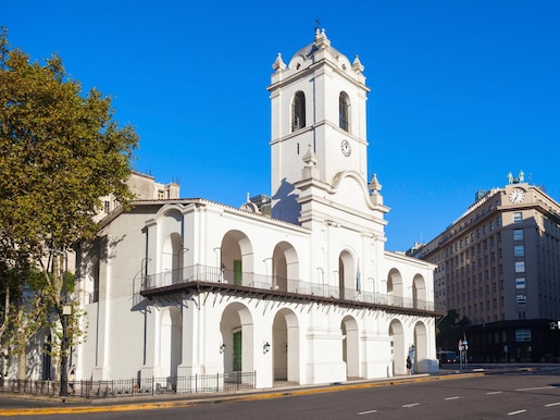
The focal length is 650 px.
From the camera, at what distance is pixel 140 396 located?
29326 millimetres

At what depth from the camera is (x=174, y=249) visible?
37.5 metres

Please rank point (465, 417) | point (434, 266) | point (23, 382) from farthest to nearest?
point (434, 266)
point (23, 382)
point (465, 417)

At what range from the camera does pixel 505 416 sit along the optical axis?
18645 mm

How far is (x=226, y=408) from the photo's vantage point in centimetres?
2301

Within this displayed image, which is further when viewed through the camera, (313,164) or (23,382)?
(313,164)

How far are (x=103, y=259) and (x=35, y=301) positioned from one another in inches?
275

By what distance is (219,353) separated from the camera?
111 ft

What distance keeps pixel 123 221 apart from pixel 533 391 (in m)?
24.9

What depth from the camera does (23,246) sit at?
112ft

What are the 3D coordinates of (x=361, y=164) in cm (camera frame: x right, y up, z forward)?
(614, 340, 4912)

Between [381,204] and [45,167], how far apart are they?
2432cm

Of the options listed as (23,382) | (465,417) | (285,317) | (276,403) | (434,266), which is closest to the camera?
(465,417)

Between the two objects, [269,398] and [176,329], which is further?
[176,329]

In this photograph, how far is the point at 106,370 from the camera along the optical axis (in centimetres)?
3865

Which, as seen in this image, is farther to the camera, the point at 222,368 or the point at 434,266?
the point at 434,266

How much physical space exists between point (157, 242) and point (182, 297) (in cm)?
420

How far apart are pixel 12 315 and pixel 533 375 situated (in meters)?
30.7

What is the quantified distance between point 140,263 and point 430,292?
2636 cm

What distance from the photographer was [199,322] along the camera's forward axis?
33.1 metres

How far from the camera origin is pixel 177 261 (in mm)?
37707

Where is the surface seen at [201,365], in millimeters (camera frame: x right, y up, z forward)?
(-3900, -7727, 32727)

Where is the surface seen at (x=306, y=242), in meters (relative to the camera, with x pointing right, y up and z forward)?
(1.64, -2.01, 40.94)
